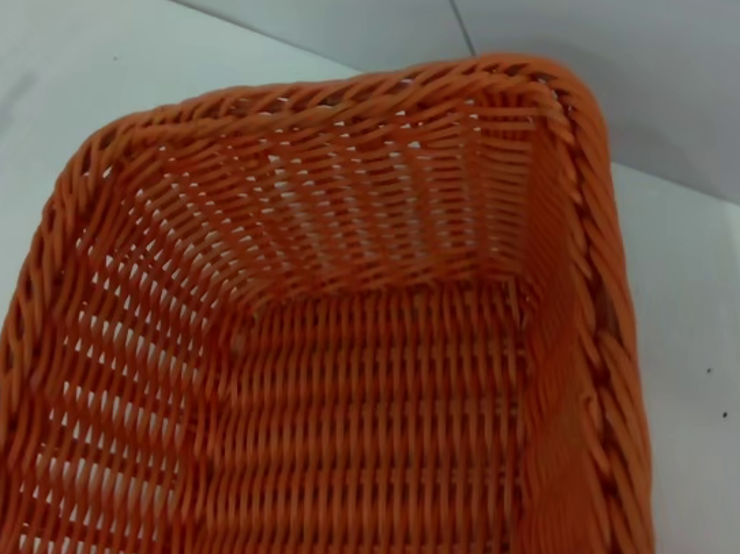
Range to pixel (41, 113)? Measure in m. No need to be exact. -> It's about 0.50 m away.
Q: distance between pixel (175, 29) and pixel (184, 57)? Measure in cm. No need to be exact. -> They're about 3 cm apart.
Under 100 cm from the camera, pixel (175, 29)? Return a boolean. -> True
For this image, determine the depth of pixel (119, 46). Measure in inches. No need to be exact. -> The depth is 20 in.
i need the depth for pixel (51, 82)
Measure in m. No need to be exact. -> 0.51 m from the camera.
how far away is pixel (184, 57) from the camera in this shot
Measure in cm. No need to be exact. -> Roughly 47 cm from the viewpoint.
